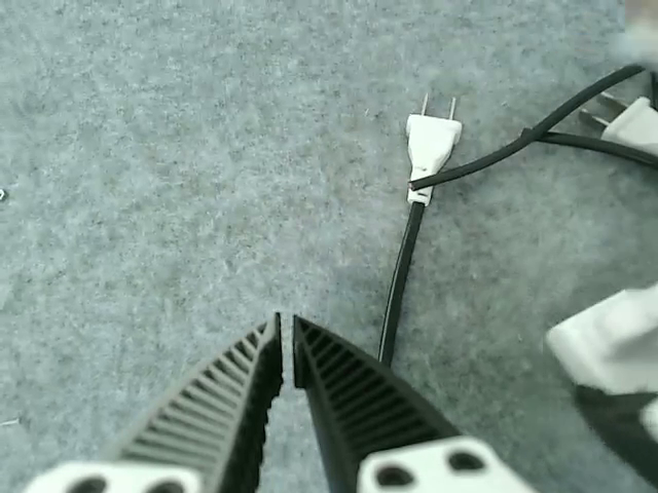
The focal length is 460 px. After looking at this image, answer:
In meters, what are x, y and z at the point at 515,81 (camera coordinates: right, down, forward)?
(0.090, -0.079, 0.222)

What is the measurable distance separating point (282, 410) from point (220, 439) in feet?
0.35

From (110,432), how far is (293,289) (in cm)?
9.3

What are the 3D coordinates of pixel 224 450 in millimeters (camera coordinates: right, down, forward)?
(-17, 34, 78)

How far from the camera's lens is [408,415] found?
88 mm

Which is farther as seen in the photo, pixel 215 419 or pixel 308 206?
pixel 308 206

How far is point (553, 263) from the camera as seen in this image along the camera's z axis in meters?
0.19

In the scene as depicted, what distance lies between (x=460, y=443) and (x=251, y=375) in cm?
4.4

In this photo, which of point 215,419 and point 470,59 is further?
point 470,59

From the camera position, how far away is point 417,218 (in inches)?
7.80

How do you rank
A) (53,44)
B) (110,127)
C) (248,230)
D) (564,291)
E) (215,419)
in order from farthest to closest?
(53,44), (110,127), (248,230), (564,291), (215,419)

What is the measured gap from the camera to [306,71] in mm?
235

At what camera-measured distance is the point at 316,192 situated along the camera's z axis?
8.37 inches

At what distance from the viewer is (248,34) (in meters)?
0.25

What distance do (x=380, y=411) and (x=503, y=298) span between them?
0.12 meters

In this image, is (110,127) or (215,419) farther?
(110,127)

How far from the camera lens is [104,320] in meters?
0.20

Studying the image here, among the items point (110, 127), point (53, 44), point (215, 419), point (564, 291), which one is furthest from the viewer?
point (53, 44)

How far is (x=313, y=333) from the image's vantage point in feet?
0.39

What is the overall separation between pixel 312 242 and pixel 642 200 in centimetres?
14.1

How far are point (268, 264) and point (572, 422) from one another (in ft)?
0.44

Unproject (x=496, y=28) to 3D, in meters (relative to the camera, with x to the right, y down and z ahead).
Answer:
(0.084, -0.110, 0.233)

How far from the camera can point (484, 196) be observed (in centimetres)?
20.4
